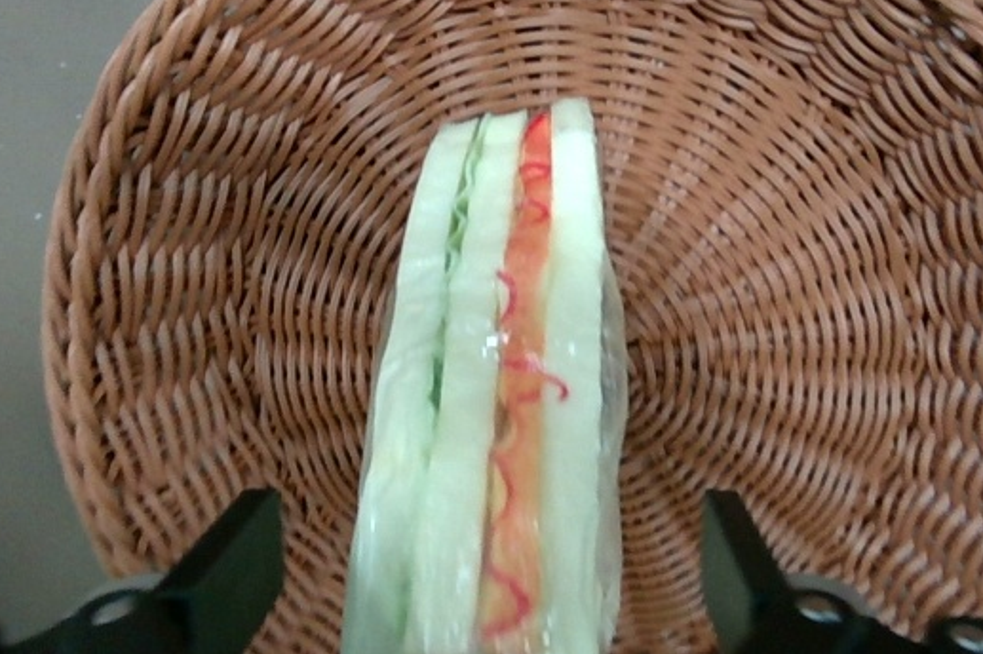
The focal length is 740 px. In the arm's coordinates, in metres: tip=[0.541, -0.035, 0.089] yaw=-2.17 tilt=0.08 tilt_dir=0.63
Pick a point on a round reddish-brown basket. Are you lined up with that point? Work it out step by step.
Round reddish-brown basket: pixel (875, 229)
Spot straight below the gripper: (498, 504)
Offset right in the image ≈ 0.105 m
Offset up in the image ≈ 0.054 m
Image right, in the arm's axes = (cos(yaw), sin(yaw)) = (cos(-2.17), sin(-2.17)) = (-0.564, -0.826)
Image up, in the arm's axes = (-sin(yaw), cos(yaw)) = (0.826, -0.564)
Move = offset right · image right + offset up · image up = 0.105 · (-0.564, -0.826) + 0.054 · (0.826, -0.564) = (-0.015, -0.117) m
New position = tip + move = (0.541, -0.035) + (-0.015, -0.117) = (0.526, -0.152) m
Distance to move = √((-0.015)² + (-0.117)²) = 0.118 m
Lined up (within 0.02 m)? 0.118 ≥ 0.02, so no
